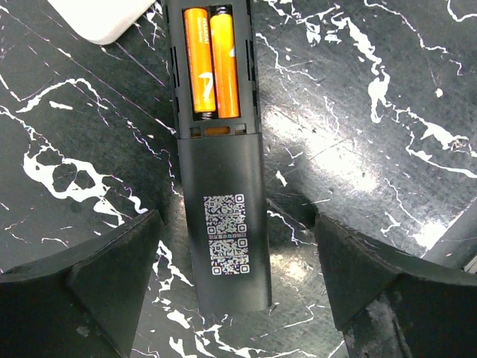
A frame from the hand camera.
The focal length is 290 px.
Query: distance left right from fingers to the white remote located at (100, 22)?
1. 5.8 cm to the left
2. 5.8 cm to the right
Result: 1
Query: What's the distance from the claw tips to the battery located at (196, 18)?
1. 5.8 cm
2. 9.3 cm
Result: 2
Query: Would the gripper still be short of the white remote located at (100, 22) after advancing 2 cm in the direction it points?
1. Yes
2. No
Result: 1
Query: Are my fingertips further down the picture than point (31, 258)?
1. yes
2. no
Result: 2
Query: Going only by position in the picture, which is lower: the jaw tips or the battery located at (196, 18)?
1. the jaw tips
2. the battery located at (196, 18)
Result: 1
